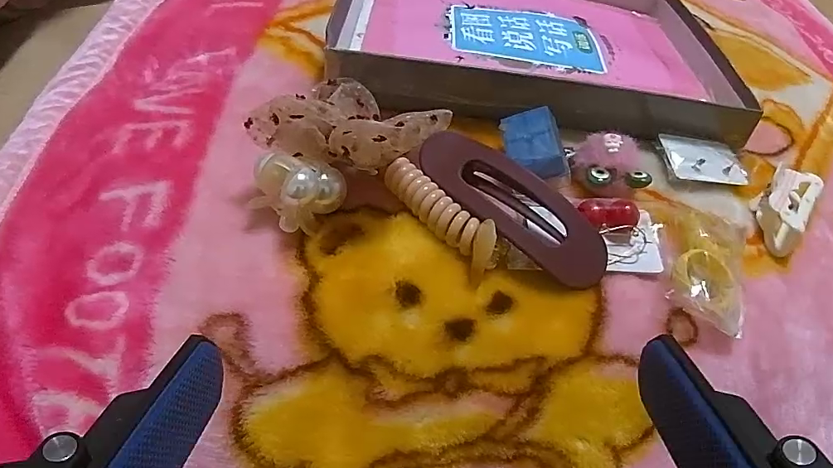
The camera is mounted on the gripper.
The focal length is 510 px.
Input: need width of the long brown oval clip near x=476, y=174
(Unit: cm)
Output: 3.2 cm
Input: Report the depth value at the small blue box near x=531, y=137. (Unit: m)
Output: 0.269 m
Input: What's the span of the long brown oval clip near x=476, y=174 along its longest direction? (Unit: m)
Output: 0.110 m
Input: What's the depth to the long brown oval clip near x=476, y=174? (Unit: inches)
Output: 10.0 in
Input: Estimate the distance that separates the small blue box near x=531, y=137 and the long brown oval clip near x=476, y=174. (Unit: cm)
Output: 4.1 cm
